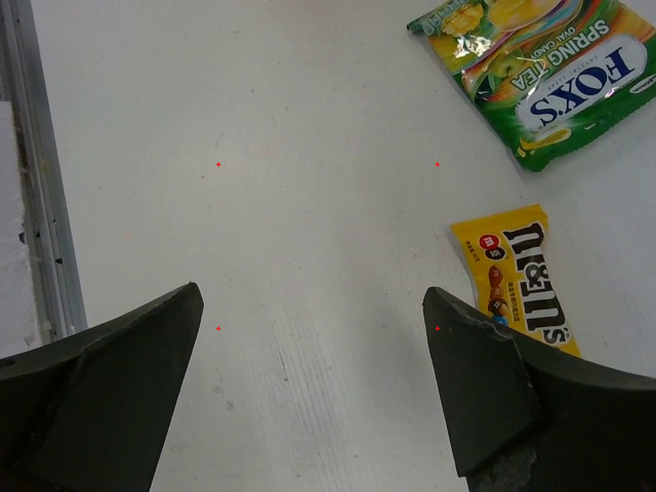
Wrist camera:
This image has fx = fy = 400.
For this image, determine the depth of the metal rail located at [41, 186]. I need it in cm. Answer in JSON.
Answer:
{"estimate_cm": 38.0}
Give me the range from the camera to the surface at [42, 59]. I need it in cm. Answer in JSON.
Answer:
{"estimate_cm": 41.3}
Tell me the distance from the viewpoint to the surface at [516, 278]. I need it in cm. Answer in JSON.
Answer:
{"estimate_cm": 26.3}
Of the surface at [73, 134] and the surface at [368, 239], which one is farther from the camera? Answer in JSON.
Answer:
{"estimate": "surface at [73, 134]"}
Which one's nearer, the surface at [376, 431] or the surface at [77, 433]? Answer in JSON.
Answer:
{"estimate": "surface at [77, 433]"}
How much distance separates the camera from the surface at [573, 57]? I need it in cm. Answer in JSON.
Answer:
{"estimate_cm": 28.6}
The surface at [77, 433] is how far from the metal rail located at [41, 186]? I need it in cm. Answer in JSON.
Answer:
{"estimate_cm": 39.1}
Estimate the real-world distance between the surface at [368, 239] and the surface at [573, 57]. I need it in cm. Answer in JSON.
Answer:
{"estimate_cm": 19.7}
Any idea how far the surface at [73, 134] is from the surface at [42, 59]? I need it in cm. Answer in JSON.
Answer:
{"estimate_cm": 10.3}
